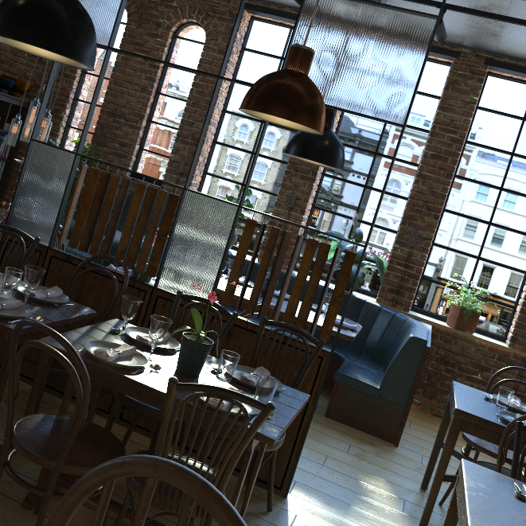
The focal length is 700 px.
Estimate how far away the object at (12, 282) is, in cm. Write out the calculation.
Endpoints: (14, 267), (8, 295)
Real size: about 13.7 cm
Size in the image = sqrt((14 - 8)^2 + (295 - 267)^2) = 29 px
Depth = focal length * real size / size in the image = 700 * 13.7 / 29 = 330.7 cm
